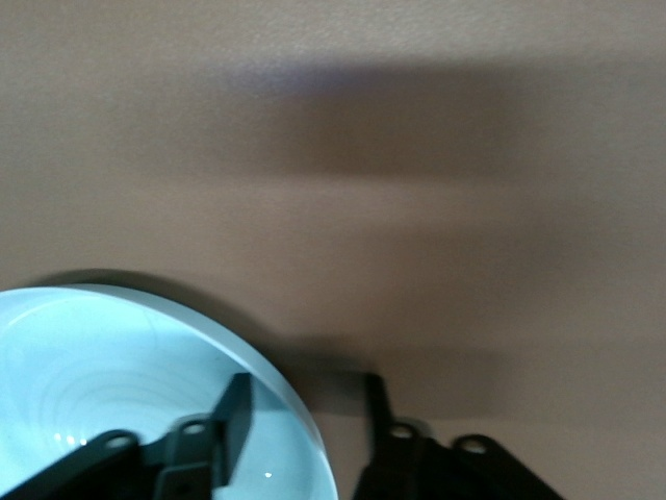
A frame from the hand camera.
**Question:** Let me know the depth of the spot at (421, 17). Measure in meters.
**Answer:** Depth: 0.11 m.

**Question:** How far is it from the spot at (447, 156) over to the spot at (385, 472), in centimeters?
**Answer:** Roughly 9 cm in a straight line.

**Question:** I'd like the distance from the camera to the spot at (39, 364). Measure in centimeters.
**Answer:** Approximately 17 cm.

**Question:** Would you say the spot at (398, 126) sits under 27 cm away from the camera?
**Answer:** Yes.

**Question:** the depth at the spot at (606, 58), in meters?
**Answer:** It's 0.11 m away.

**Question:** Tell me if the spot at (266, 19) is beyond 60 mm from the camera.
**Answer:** Yes.

